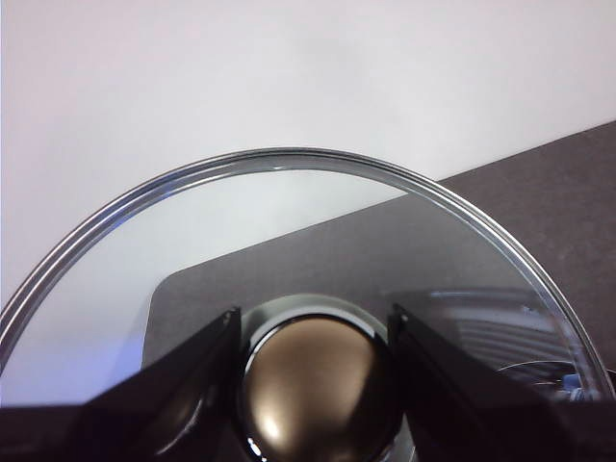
What depth would a depth sensor at the camera report for the lid at 174,250? A rough figure will do.

~30 in.

What depth would a depth sensor at the camera report for point 397,93? A rough figure will do.

~27 in.

What depth would a depth sensor at the camera report for point 504,154? A rough figure will do.

~29 in.

What depth would a depth sensor at the camera report for point 73,162? A rough figure will do.

~27 in.

What depth would a depth sensor at the camera report for point 193,233? A rough figure will do.

~30 in.

